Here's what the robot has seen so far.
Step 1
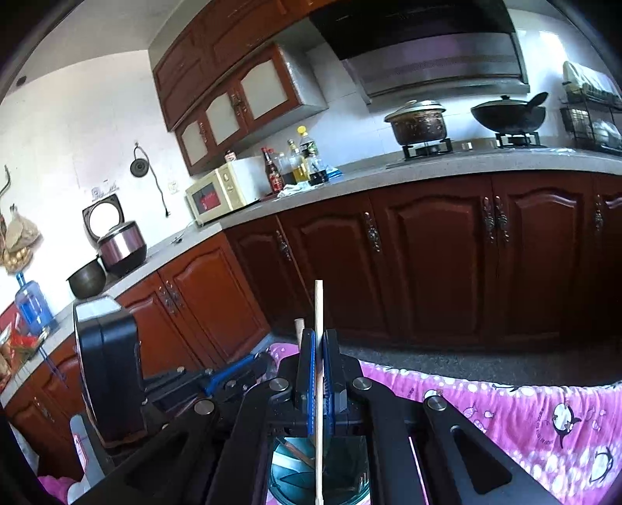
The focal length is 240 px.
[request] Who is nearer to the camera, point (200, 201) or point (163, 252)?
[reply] point (163, 252)
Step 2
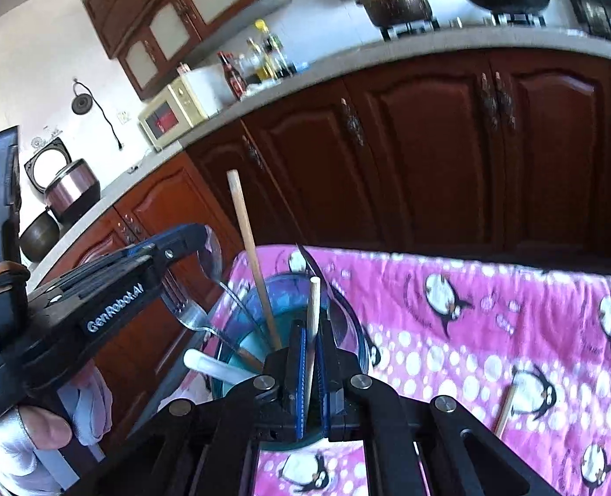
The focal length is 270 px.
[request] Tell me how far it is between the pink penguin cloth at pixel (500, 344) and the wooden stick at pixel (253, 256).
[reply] 9.3 inches
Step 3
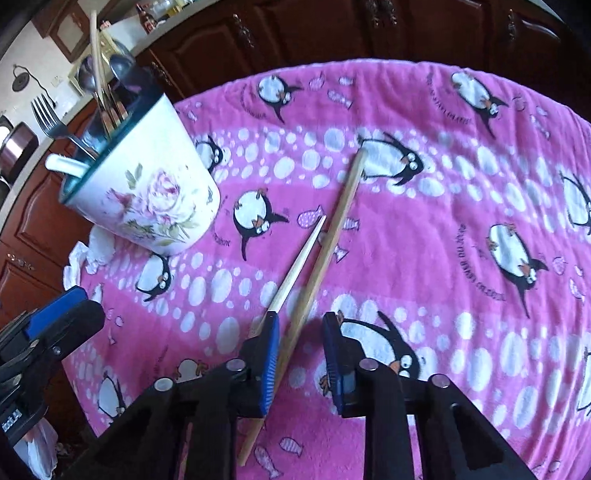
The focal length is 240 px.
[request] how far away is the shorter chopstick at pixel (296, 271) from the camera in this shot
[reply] 5.8 inches
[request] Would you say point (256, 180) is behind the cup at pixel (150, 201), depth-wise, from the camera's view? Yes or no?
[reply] yes
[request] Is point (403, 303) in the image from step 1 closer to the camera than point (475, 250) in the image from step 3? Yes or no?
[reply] no
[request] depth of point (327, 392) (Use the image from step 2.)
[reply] 2.9 inches
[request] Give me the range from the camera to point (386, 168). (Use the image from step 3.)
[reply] 6.6 inches
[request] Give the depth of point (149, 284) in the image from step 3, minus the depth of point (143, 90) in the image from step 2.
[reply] -42.3 inches
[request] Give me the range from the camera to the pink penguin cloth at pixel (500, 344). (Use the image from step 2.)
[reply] 7.6 inches
